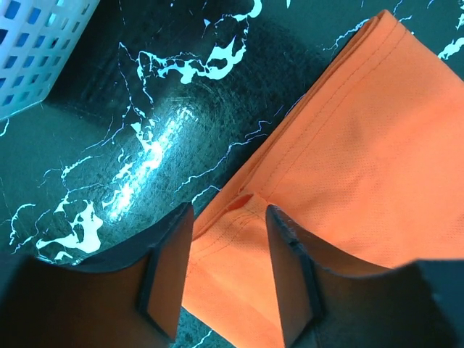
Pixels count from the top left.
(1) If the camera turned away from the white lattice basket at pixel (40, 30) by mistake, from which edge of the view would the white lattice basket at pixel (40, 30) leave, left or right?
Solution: Left.
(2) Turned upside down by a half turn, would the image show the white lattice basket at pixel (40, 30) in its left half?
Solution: No.
